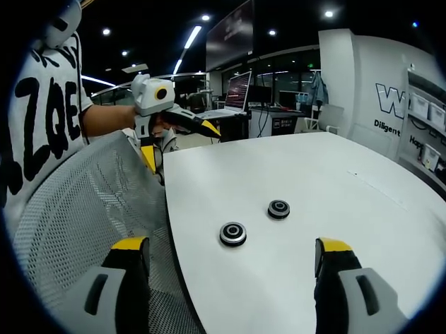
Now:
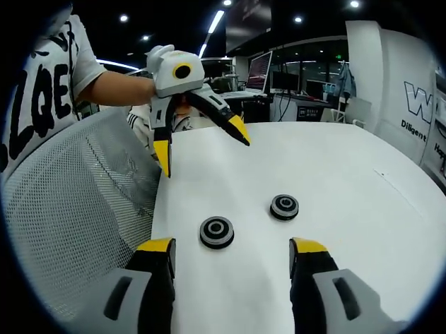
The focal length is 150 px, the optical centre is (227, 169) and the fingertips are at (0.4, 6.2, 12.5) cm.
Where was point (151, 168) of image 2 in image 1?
[157, 189]
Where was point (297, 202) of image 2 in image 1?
[288, 204]
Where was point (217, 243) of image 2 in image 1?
[235, 241]
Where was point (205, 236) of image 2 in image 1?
[225, 237]
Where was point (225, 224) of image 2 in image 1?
[239, 227]
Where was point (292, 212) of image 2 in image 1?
[285, 212]
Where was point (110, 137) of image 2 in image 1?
[122, 159]
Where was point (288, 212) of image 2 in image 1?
[282, 212]
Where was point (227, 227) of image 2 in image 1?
[241, 229]
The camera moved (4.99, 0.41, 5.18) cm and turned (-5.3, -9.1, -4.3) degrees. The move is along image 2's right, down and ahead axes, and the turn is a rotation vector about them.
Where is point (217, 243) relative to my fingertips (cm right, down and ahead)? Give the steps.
Match in image 1: (235, 241)
Lens distortion: small
Corrected for the turn = (235, 241) rotated by (5.3, 9.1, 4.3) degrees = (254, 227)
Parallax in x = 254 - 217 = 37 px
Pixels from centre = 254 - 227 = 27 px
Depth = (focal length * move right - pixels from centre * move ahead) / parallax = (150 * 4.99 - 27 * 5.18) / 37 = (748.5 - 139.86) / 37 = 608.64 / 37 = 16.4 cm
Right of the camera: about -1.2 cm
Down from the camera: about 8.8 cm
Offset = (right, down, depth) - fingertips = (-1.2, 8.8, 16.4) - (0.4, 6.2, 12.5) = (-1.6, 2.6, 3.9) cm
Would closing now pinch that exact spot? no
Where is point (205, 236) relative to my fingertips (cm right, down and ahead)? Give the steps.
Match in image 1: (225, 237)
Lens distortion: small
Corrected for the turn = (225, 237) rotated by (5.3, 9.1, 4.3) degrees = (244, 222)
Parallax in x = 244 - 205 = 39 px
Pixels from centre = 244 - 227 = 17 px
Depth = (focal length * move right - pixels from centre * move ahead) / parallax = (150 * 4.99 - 17 * 5.18) / 39 = (748.5 - 88.06) / 39 = 660.44 / 39 = 16.9 cm
Right of the camera: about -2.7 cm
Down from the camera: about 8.1 cm
Offset = (right, down, depth) - fingertips = (-2.7, 8.1, 16.9) - (0.4, 6.2, 12.5) = (-3.1, 1.9, 4.4) cm
Would closing now pinch that exact spot? no
